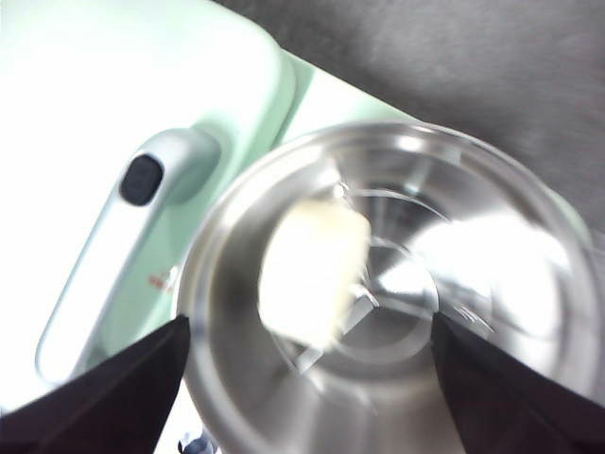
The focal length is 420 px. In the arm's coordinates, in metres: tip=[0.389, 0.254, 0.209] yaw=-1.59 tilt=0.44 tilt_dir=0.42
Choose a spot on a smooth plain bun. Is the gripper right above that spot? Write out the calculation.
Smooth plain bun: pixel (312, 270)
Where the gripper would land: (338, 299)
Gap right in the picture: about -0.010 m
Gap up in the picture: about 0.013 m
Picture right, in the arm's axes = (cos(yaw), sin(yaw)) = (cos(-1.59), sin(-1.59)) = (-0.019, -1.000)
Picture up, in the arm's axes = (-sin(yaw), cos(yaw)) = (1.000, -0.019)
Move = gap right * picture right + gap up * picture up = -0.010 * (-0.019, -1.000) + 0.013 * (1.000, -0.019) = (0.013, 0.010) m
Target = tip + move = (0.389, 0.254) + (0.013, 0.010) = (0.402, 0.264) m
Distance to move = sqrt(0.013^2 + 0.010^2) = 0.016 m
Lined up (within 0.02 m)? 0.016 < 0.02, so yes
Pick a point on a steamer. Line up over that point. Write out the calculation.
Steamer: pixel (378, 294)
Where the gripper would land: (338, 299)
Gap right in the picture: about 0.016 m
Gap up in the picture: about -0.001 m
Picture right, in the arm's axes = (cos(yaw), sin(yaw)) = (cos(-1.59), sin(-1.59)) = (-0.019, -1.000)
Picture up, in the arm's axes = (-sin(yaw), cos(yaw)) = (1.000, -0.019)
Move = gap right * picture right + gap up * picture up = 0.016 * (-0.019, -1.000) + (-0.001) * (1.000, -0.019) = (-0.001, -0.016) m
Target = tip + move = (0.389, 0.254) + (-0.001, -0.016) = (0.388, 0.238) m
Distance to move = sqrt((-0.001)^2 + (-0.016)^2) = 0.016 m
Lined up before the move (within 0.02 m)? 0.016 < 0.02, so yes
